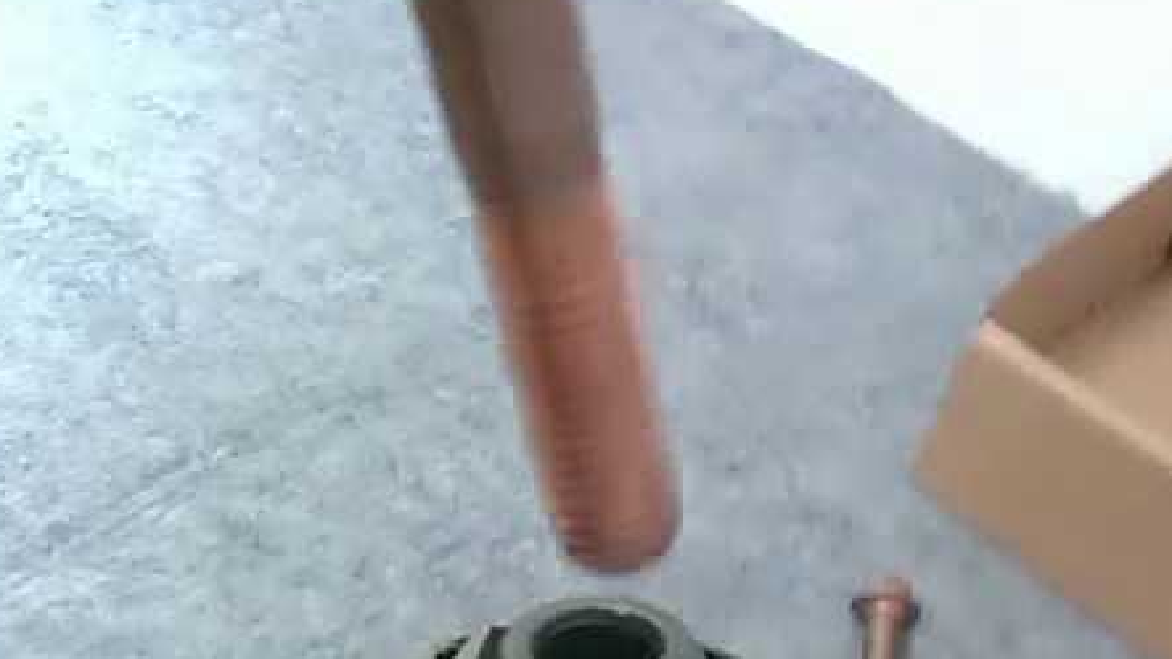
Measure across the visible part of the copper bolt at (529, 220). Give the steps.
Physical size: about 1.0 cm
Opposite edges: (483, 232), (609, 200)
Apparent size = sqrt((609 - 483)^2 + (232 - 200)^2) = 130 px
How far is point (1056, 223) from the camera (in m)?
0.502
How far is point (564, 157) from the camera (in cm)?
9.2
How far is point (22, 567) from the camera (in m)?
0.334
